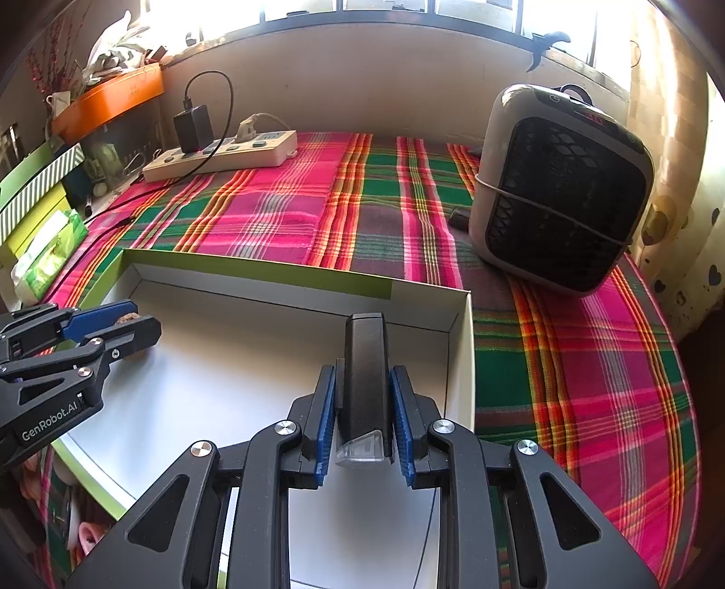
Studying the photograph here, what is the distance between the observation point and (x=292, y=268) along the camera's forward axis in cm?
13.7

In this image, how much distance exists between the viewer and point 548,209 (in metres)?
0.129

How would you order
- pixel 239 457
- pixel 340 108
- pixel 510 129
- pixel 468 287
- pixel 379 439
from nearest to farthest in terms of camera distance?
pixel 239 457 < pixel 379 439 < pixel 510 129 < pixel 468 287 < pixel 340 108

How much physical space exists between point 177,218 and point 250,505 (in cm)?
28.7

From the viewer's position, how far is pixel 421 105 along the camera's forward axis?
1.134ft

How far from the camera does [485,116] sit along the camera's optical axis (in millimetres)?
330

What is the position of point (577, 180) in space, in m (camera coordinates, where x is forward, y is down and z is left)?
(0.108, -0.069, -0.121)

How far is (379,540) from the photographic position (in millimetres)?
86

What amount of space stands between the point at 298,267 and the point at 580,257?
0.171 meters

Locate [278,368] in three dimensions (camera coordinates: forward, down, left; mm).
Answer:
(137, 33, 42)

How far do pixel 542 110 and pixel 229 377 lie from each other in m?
0.220

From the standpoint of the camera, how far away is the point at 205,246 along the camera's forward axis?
0.203m

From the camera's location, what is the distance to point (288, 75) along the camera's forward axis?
336 mm

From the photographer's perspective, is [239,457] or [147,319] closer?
[239,457]

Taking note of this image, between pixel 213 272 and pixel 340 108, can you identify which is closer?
pixel 213 272

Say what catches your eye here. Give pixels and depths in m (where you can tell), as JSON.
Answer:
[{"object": "grey heater", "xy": [562, 190], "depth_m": 0.117}, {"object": "walnut", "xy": [127, 319]}]

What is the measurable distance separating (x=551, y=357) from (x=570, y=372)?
0.018 meters

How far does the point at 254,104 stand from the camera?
0.377 m
